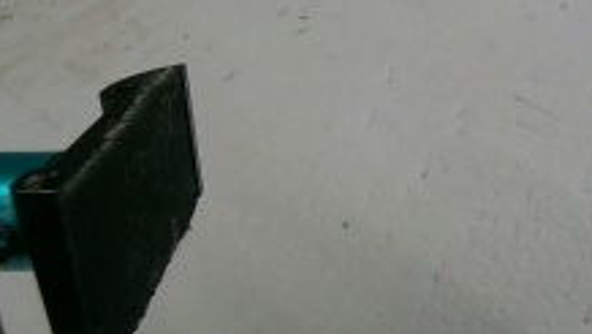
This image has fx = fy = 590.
- Find the depth of pixel [52, 188].
A) 74 mm
B) 161 mm
C) 769 mm
D) 352 mm
- A)
- what depth is pixel [71, 1] at
A) 543 mm
B) 254 mm
- B)
- If you stretched a string from pixel [52, 188] straight to pixel [582, 31], how long would it be?
A) 720 mm
B) 186 mm
C) 458 mm
D) 292 mm
- B)
- Give me the range from the camera to pixel [582, 31].
A) 400 mm
B) 196 mm
- B)
